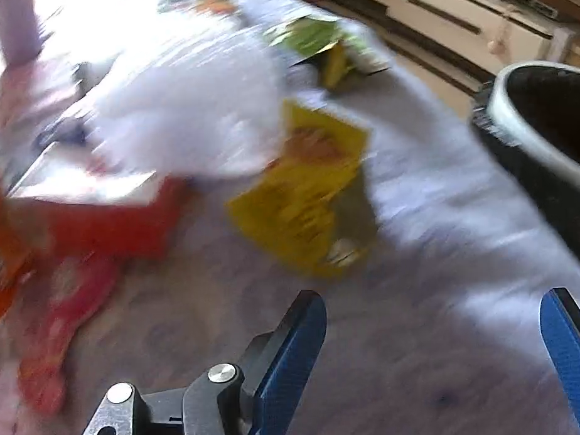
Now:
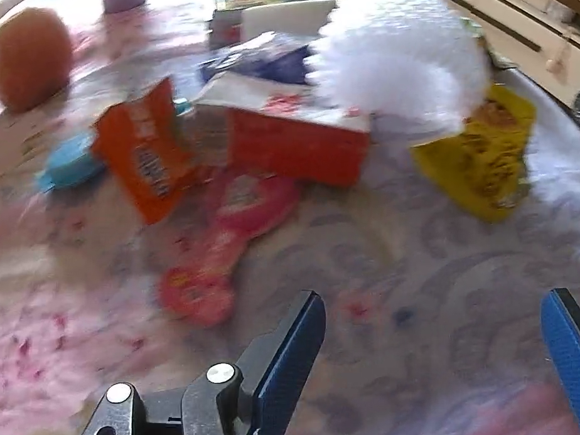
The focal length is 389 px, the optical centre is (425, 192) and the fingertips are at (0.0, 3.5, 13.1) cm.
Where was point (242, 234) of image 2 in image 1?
[69, 321]
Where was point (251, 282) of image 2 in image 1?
[80, 371]
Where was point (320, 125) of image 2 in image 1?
[108, 204]
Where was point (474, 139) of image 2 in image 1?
[274, 191]
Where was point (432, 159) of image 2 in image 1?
[250, 213]
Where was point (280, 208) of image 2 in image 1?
[99, 291]
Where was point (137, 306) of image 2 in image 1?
[9, 392]
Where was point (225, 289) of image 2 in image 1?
[59, 378]
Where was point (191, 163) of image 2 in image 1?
[24, 252]
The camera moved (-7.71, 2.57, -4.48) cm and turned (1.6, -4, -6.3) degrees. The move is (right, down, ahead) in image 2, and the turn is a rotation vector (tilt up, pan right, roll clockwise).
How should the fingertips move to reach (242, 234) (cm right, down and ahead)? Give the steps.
In image 1: (69, 321)
Lens distortion: too large to triangulate
Depth ≈ 17.0 cm
Right of the camera ≈ -8.7 cm
Down from the camera ≈ 2.0 cm
From the fingertips = (right, down, depth) − fingertips = (-8.7, 2.0, 17.0) − (0.0, 3.5, 13.1) = (-8.7, -1.5, 3.9) cm
Between the fingers? no
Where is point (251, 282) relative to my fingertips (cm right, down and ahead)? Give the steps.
In image 1: (80, 371)
Lens distortion: too large to triangulate
Depth ≈ 16.3 cm
Right of the camera ≈ -8.0 cm
Down from the camera ≈ 4.2 cm
From the fingertips = (right, down, depth) − fingertips = (-8.0, 4.2, 16.3) − (0.0, 3.5, 13.1) = (-8.0, 0.7, 3.2) cm
Between the fingers? no
